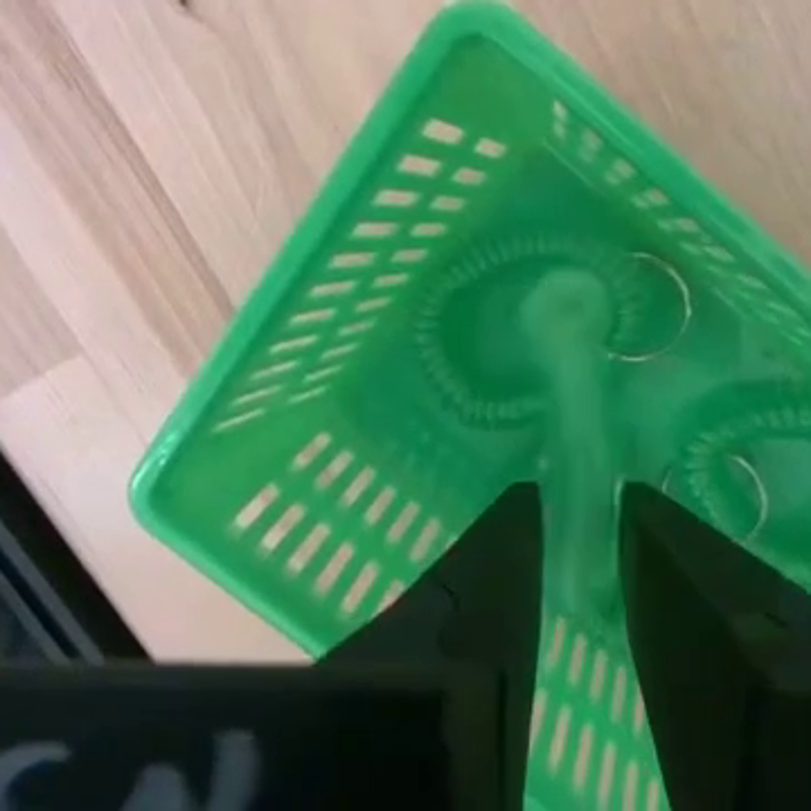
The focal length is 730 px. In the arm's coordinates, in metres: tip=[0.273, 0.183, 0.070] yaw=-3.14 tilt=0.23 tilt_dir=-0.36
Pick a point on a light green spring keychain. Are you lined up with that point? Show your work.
Light green spring keychain: pixel (699, 478)
Where the gripper would land: (616, 415)
Gap right in the picture ≈ 0.019 m
Gap up in the picture ≈ -0.015 m
Picture right, in the arm's axes = (cos(yaw), sin(yaw)) = (cos(-3.14), sin(-3.14)) = (-1.000, -0.002)
Picture up, in the arm's axes = (-sin(yaw), cos(yaw)) = (0.002, -1.000)
Move = gap right × picture right + gap up × picture up = 0.019 × (-1.000, -0.002) + (-0.015) × (0.002, -1.000) = (-0.019, 0.015) m
Goal = tip + move = (0.273, 0.183) + (-0.019, 0.015) = (0.254, 0.198) m
Length of the move = √((-0.019)² + 0.015²) = 0.024 m
Lined up (within 0.02 m)? 0.024 ≥ 0.02, so no
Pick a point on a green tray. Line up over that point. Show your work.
Green tray: pixel (316, 429)
Where the gripper would land: (616, 415)
Gap right in the picture ≈ -0.066 m
Gap up in the picture ≈ -0.004 m
Picture right, in the arm's axes = (cos(yaw), sin(yaw)) = (cos(-3.14), sin(-3.14)) = (-1.000, -0.002)
Picture up, in the arm's axes = (-sin(yaw), cos(yaw)) = (0.002, -1.000)
Move = gap right × picture right + gap up × picture up = -0.066 × (-1.000, -0.002) + (-0.004) × (0.002, -1.000) = (0.066, 0.004) m
Goal = tip + move = (0.273, 0.183) + (0.066, 0.004) = (0.339, 0.187) m
Length of the move = √(0.066² + 0.004²) = 0.066 m
Lined up to begin with (within 0.02 m)? 0.066 ≥ 0.02, so no
